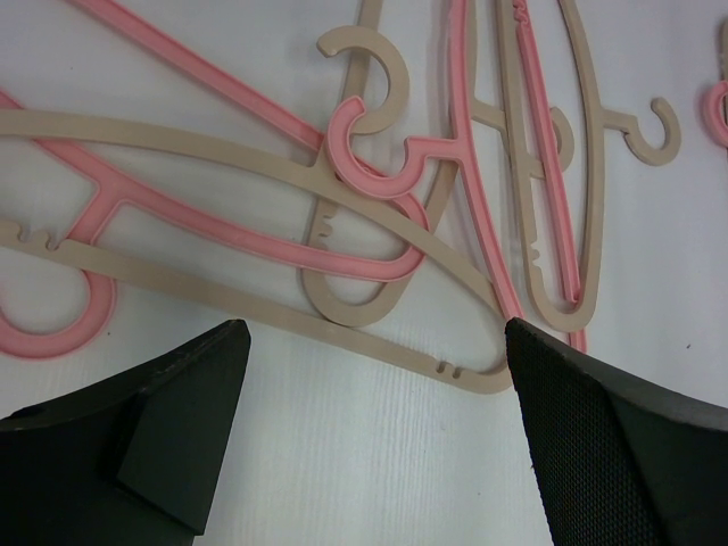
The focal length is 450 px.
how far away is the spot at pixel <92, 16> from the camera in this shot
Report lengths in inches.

11.8 inches.

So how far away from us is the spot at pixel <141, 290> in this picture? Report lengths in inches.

11.4 inches.

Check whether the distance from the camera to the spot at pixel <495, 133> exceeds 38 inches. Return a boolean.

False

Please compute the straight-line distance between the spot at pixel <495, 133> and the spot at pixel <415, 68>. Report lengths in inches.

3.6 inches.

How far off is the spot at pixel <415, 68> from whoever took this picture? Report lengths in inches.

15.0 inches.

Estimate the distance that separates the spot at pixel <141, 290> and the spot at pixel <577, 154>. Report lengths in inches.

15.7 inches.

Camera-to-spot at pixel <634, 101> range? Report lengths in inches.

18.2 inches.

